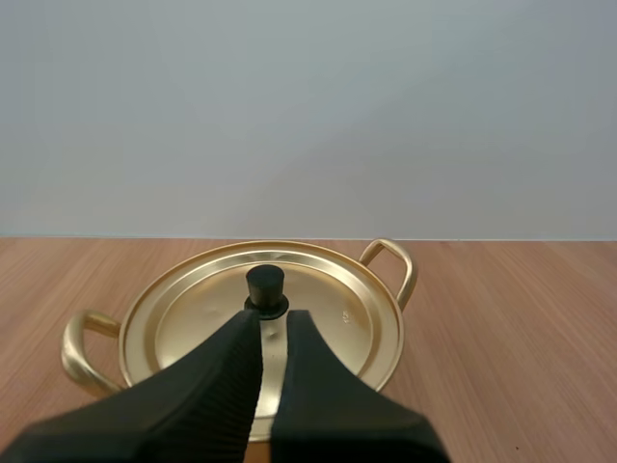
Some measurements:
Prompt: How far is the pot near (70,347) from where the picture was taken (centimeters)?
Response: roughly 17.3 cm

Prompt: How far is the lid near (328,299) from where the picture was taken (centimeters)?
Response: roughly 24.6 cm

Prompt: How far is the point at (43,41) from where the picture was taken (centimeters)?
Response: roughly 32.9 cm

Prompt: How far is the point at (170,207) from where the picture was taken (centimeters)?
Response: roughly 41.9 cm

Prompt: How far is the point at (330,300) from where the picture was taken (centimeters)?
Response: roughly 24.5 cm

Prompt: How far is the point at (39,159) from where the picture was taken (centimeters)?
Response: roughly 38.3 cm

